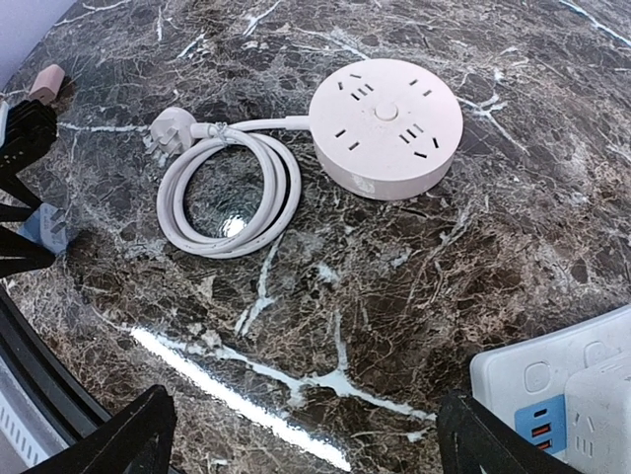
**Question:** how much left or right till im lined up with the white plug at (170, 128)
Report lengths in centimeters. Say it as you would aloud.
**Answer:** ten centimetres left

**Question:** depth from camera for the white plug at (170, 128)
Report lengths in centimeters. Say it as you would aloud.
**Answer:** twenty-two centimetres

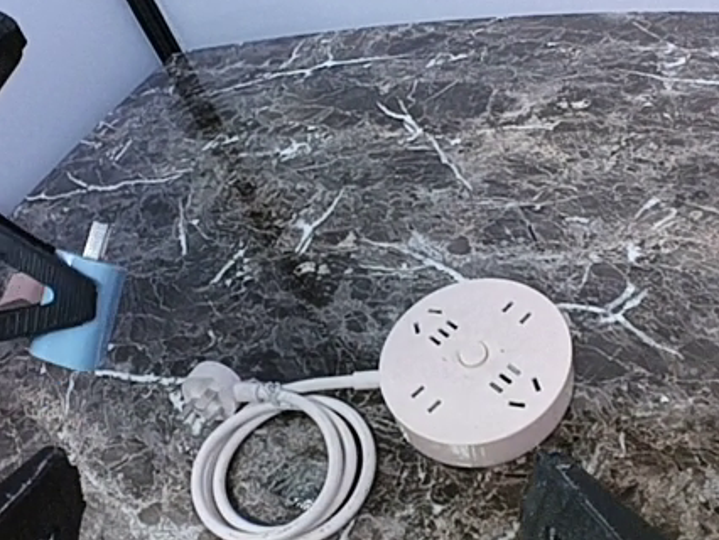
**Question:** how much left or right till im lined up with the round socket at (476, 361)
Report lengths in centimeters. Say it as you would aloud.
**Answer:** nine centimetres right

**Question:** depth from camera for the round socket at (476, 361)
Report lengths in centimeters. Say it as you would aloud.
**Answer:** twenty-seven centimetres

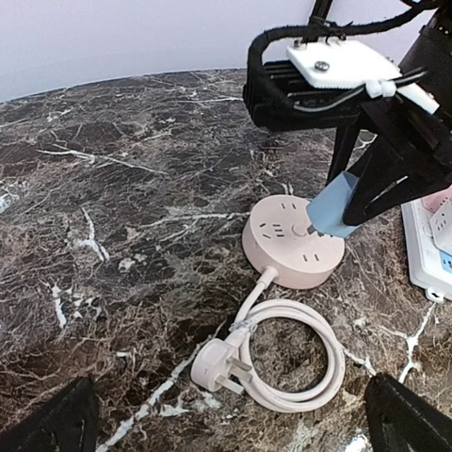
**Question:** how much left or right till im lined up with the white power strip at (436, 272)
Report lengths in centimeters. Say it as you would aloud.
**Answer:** twenty-four centimetres right

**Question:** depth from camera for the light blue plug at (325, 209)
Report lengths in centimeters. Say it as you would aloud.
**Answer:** twenty-two centimetres

